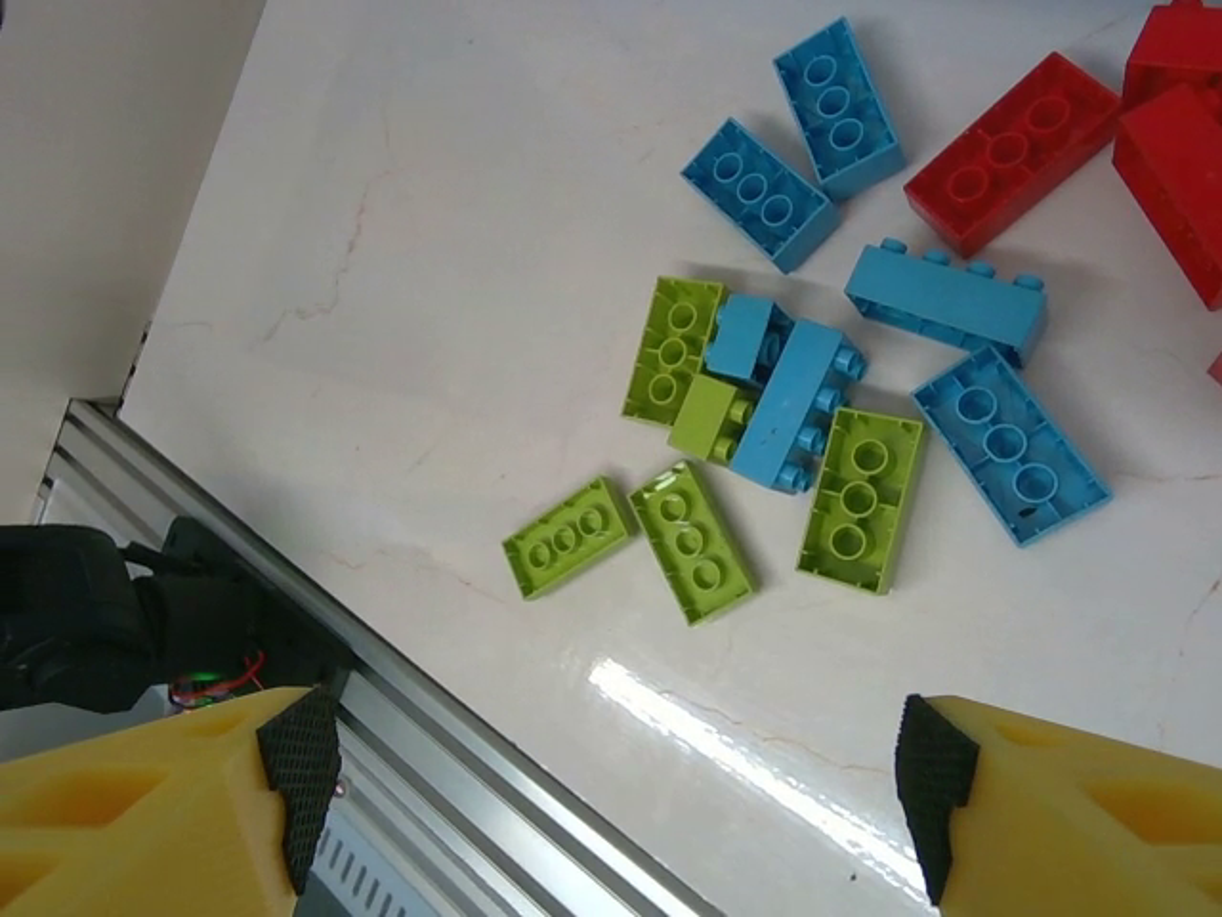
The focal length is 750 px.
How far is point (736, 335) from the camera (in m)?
0.294
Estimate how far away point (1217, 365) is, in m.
0.229
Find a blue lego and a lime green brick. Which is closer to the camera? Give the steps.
Blue lego: at (1037, 482), depth ≈ 24.8 cm
Lime green brick: at (684, 306), depth ≈ 32.1 cm
Depths: 24.8 < 32.1
Closer to the camera: blue lego
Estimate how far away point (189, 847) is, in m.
0.064
